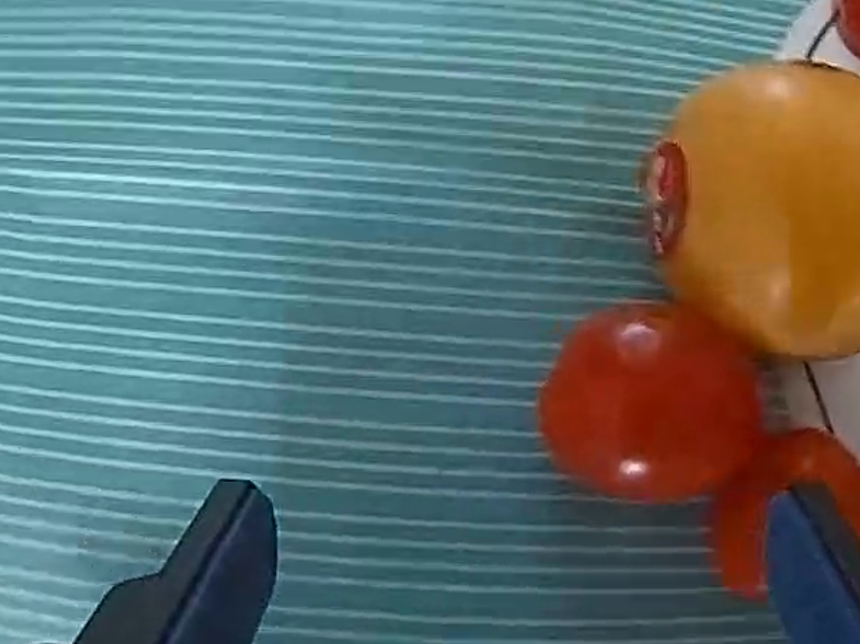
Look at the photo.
> Which side of the frame, left or right, is free of the red tomato located at <646, 397>?
left
> With sorted(objs, key=lambda o: -o.x), would the red tomato located at <646, 397> appear before or after a detection at the image's centre column?
before
